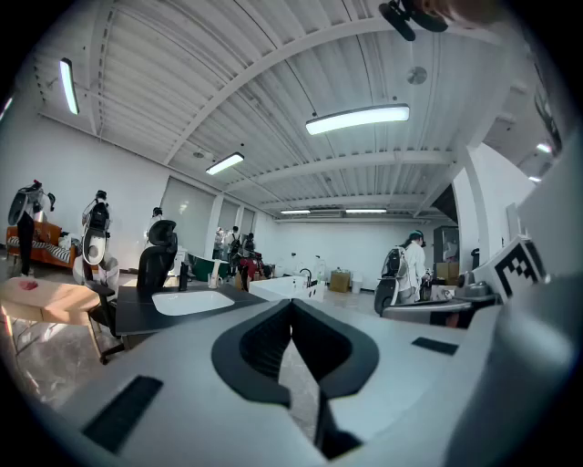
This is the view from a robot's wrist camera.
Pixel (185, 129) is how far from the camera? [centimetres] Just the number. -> 169.6
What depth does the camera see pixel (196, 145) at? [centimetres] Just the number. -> 195.7
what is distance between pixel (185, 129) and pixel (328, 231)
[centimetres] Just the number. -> 525.5
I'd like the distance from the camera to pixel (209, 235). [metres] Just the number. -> 3.919
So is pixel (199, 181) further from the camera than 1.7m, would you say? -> Yes.
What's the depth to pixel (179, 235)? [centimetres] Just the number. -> 319.1
